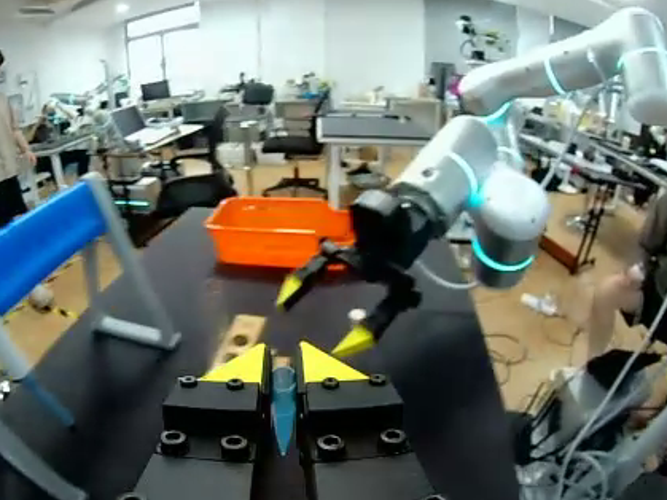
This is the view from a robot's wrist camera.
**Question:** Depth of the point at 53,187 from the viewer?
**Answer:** 10.2 feet, roughly.

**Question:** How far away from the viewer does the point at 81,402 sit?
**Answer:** Estimated at 1.1 feet.

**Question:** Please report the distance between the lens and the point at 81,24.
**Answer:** Its depth is about 11.4 feet.

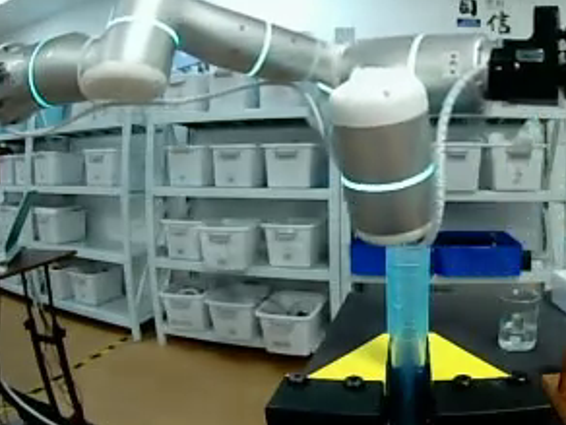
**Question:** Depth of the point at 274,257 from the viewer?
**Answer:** 7.3 feet, roughly.

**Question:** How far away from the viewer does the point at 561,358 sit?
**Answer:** Estimated at 1.5 feet.

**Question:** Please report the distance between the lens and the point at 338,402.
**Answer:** Its depth is about 0.3 feet.

